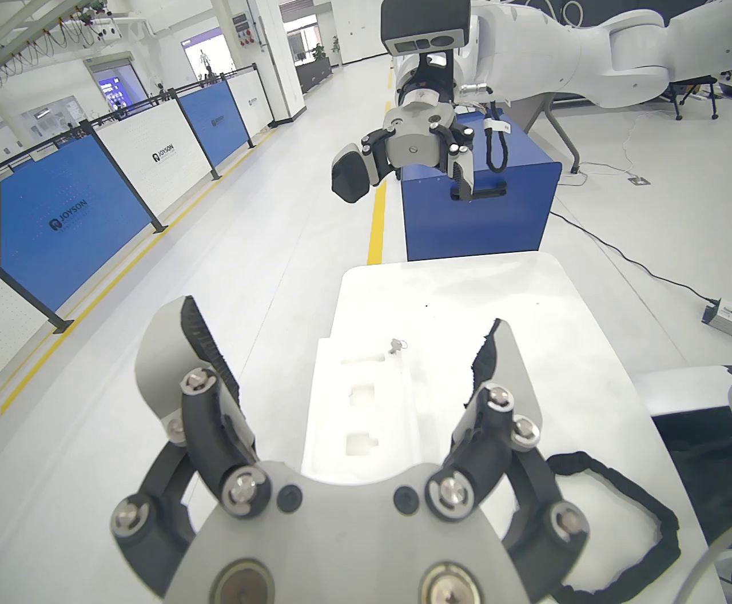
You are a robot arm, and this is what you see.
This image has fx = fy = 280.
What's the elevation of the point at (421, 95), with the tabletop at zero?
46.6 centimeters
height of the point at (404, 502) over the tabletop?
44.0 centimeters
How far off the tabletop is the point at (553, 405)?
0.0 centimeters
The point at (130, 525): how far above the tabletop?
44.5 centimeters
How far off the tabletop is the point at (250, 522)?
44.7 centimeters
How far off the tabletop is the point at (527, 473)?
42.1 centimeters
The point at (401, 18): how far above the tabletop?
52.8 centimeters
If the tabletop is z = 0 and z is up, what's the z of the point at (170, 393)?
44.7 centimeters
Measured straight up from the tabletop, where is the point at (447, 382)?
0.0 centimeters
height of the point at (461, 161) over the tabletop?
41.8 centimeters
